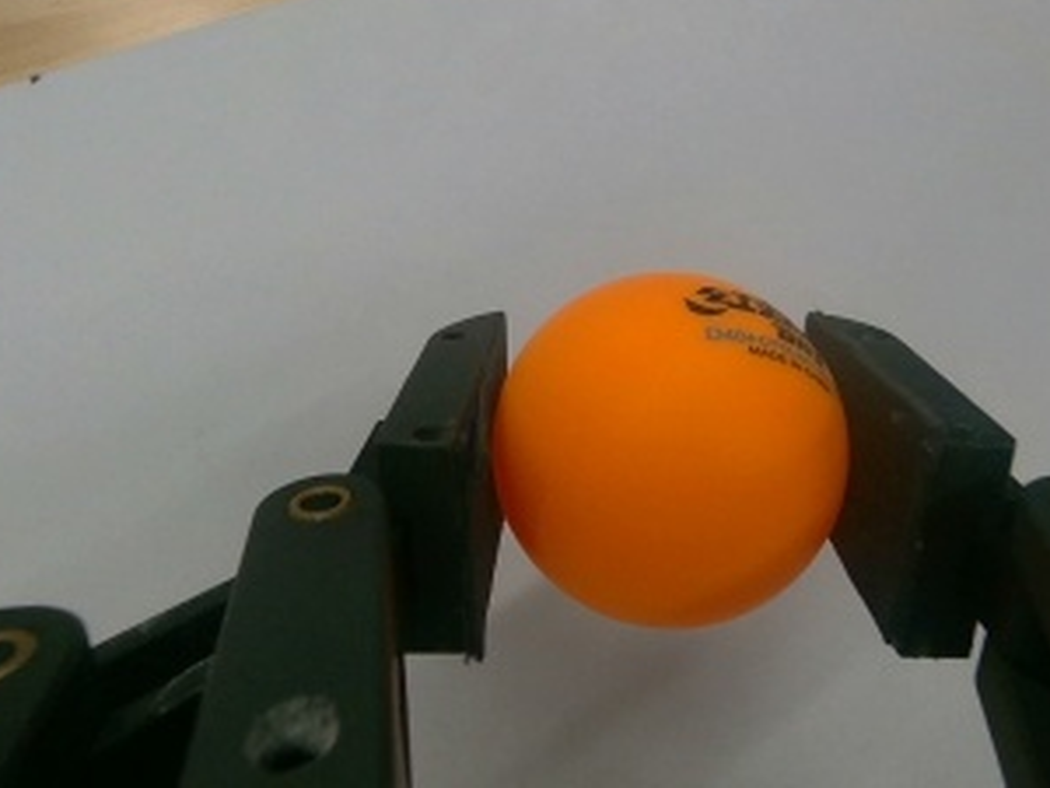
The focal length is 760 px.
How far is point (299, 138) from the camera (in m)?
0.196
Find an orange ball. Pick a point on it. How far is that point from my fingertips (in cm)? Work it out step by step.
Where the fingertips would meet: pixel (645, 381), depth ≈ 11.2 cm
Orange ball: pixel (673, 460), depth ≈ 7.8 cm
Forward = object depth - fingertip depth = 7.8 - 11.2 = -3.4 cm
Right of the fingertips ≈ 0.0 cm
Down from the fingertips ≈ 0.7 cm
Distance = √(forward² + right² + down²) = √((-3.4)² + 0.0² + 0.7²) = 3.5 cm
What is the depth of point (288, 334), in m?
0.161
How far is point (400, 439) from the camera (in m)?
0.077
